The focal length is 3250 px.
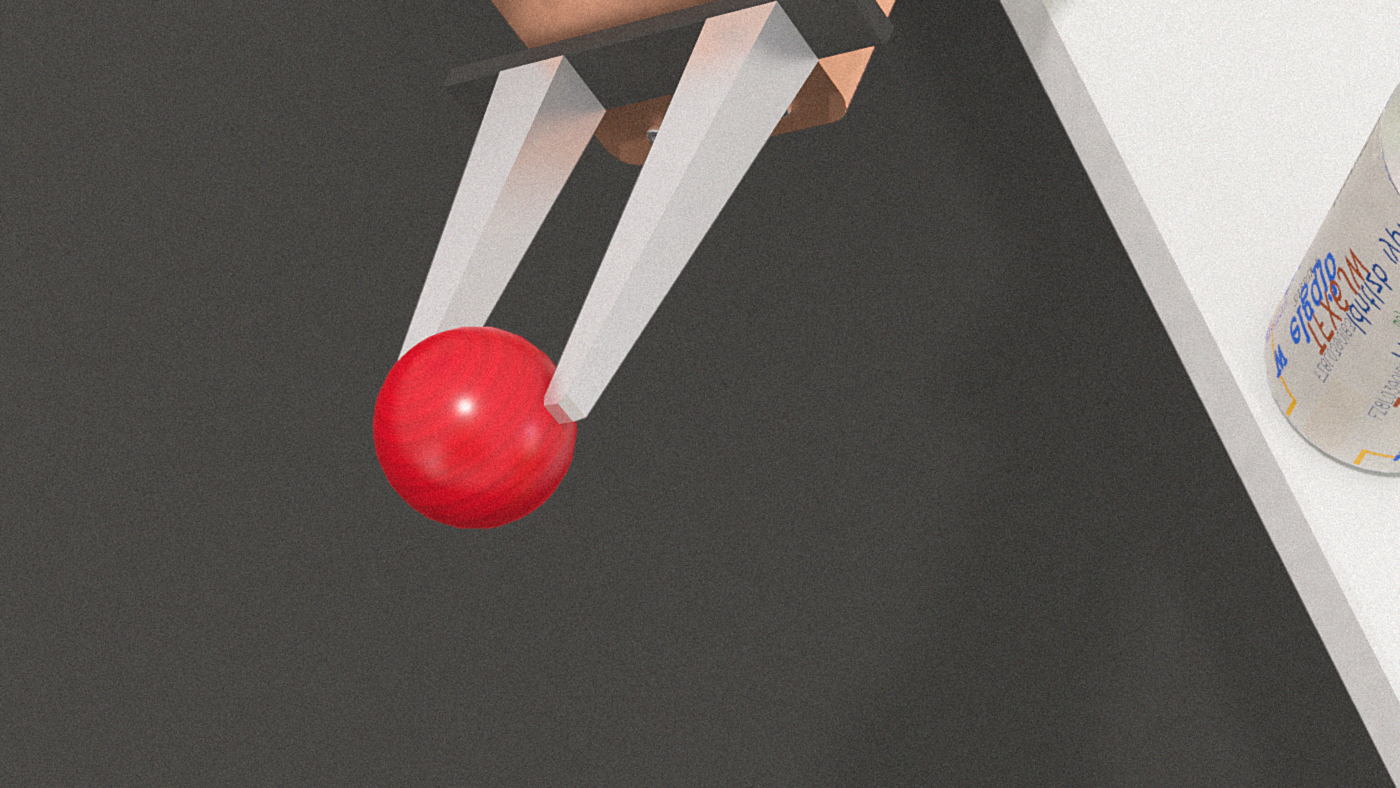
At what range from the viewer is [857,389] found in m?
1.588

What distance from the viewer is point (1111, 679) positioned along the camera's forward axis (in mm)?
1530

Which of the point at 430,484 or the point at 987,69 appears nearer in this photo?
the point at 430,484

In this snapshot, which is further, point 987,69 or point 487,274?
point 987,69

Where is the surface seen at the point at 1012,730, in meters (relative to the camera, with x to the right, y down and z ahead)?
(0.145, 0.156, 1.513)

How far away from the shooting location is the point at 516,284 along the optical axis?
62.80 inches

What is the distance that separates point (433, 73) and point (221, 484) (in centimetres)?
25.3

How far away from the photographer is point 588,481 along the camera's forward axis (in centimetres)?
154.9

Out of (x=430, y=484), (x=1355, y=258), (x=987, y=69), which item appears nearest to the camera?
(x=430, y=484)

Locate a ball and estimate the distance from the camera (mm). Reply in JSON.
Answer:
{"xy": [471, 428], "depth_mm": 619}

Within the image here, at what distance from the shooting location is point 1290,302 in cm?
88.8

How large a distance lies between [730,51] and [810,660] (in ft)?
2.861

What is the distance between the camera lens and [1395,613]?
34.80 inches

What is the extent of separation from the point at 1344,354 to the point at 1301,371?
2.5cm

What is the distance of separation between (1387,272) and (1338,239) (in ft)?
0.077

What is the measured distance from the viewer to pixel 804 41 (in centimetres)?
67.8

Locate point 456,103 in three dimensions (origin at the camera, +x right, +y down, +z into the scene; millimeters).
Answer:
(-123, -146, 1640)

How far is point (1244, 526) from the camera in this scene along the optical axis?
1.575 metres
